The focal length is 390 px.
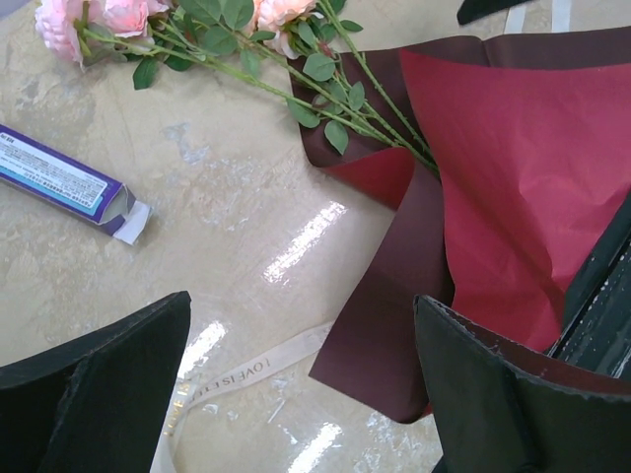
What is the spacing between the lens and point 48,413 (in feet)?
0.229

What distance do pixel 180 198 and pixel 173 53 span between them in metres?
0.167

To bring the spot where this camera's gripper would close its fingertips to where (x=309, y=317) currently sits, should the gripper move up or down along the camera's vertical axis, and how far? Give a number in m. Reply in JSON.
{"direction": "down", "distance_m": 0.059}

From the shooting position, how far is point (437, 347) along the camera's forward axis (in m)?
0.120

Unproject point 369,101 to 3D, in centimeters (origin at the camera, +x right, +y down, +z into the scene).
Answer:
(5.9, -17.2, 47.6)

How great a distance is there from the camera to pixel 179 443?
14.50 inches

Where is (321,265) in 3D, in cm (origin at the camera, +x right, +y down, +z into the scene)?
(0.0, 2.9, 42.4)

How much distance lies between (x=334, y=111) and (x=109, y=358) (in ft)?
1.346

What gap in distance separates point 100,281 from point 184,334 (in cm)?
31.0

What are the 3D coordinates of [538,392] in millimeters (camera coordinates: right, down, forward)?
(38, 27, 66)

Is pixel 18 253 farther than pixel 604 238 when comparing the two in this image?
No

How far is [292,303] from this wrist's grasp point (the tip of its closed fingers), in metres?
0.268

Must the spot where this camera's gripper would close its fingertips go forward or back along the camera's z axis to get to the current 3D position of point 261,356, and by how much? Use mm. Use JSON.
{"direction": "forward", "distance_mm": 247}

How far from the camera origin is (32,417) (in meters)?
0.066

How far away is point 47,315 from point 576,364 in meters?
0.568

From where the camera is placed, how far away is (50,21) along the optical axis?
376 millimetres

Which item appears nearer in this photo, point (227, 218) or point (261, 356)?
point (261, 356)

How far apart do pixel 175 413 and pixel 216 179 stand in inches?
9.71

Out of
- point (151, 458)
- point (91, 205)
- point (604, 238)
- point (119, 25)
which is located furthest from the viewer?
point (604, 238)

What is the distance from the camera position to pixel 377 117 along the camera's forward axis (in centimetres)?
45.7

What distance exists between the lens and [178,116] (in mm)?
445

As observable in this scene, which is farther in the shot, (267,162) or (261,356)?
(267,162)

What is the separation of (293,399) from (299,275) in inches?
5.01

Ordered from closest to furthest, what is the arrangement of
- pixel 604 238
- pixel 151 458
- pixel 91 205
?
1. pixel 151 458
2. pixel 91 205
3. pixel 604 238

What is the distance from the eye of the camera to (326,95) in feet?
1.445

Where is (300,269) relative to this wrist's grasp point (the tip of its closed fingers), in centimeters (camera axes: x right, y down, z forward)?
(-1.5, 0.8, 27.3)

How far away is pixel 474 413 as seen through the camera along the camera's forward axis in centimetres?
9.2
